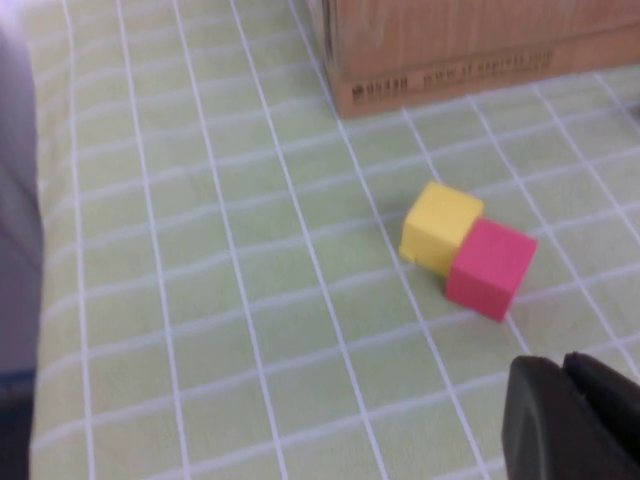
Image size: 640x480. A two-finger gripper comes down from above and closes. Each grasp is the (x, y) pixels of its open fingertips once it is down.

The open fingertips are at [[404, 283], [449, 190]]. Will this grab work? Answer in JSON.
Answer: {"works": true}

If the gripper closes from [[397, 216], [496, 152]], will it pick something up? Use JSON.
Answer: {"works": false, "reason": "slips"}

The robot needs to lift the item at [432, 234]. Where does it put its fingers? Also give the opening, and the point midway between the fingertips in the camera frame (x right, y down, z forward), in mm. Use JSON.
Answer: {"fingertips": [[395, 233], [531, 297]], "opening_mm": 89, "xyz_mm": [86, 10, 365]}

